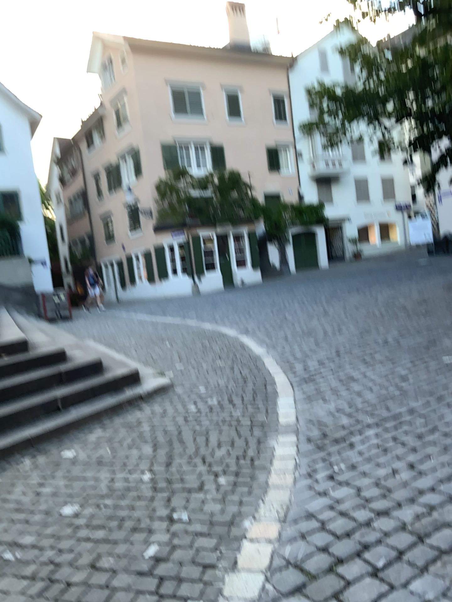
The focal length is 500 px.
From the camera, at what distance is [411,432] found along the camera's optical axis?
330 centimetres

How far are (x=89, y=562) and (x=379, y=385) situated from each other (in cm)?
300

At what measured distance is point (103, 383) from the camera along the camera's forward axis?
16.2 feet

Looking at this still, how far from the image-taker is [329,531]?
2293 millimetres

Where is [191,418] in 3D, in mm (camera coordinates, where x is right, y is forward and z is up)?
(-278, 4086, -1009)

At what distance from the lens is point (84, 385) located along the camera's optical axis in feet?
15.9

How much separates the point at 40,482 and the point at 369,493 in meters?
1.99

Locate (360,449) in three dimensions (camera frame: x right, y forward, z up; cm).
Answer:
(84, 314, -97)

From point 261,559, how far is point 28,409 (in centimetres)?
275

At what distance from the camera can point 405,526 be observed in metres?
2.24

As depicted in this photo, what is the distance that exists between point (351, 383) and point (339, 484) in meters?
2.01

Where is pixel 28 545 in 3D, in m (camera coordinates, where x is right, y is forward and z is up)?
(-0.95, 2.43, -1.22)

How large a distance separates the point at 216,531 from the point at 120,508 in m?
0.62

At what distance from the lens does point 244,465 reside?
10.2 ft

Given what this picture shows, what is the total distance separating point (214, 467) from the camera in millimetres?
3104

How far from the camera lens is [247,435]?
11.9 ft

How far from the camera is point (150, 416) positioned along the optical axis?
13.9 feet
